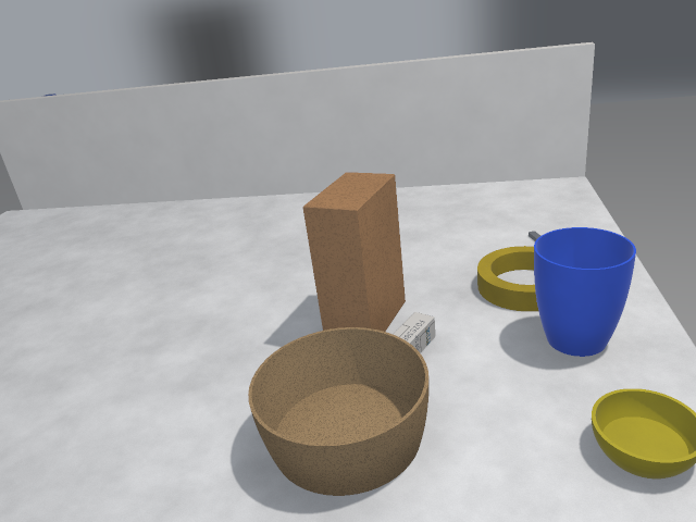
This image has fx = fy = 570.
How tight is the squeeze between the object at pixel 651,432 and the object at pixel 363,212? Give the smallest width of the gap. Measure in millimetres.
210
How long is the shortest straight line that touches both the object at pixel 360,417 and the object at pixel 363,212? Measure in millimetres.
45
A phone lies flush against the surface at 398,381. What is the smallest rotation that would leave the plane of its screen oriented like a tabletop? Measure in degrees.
78
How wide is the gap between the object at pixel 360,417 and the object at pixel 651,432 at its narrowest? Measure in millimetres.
119
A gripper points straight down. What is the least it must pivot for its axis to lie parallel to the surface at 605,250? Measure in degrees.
2
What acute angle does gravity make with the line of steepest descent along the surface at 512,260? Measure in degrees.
0
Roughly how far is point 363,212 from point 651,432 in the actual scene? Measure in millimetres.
287
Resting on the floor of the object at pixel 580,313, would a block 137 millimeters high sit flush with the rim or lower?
no
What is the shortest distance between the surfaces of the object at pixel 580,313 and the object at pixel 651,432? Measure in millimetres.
68
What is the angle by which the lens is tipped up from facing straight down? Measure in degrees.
63
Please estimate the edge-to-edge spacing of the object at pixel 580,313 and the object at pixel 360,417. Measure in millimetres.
131
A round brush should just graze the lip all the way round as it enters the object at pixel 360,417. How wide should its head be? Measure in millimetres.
134
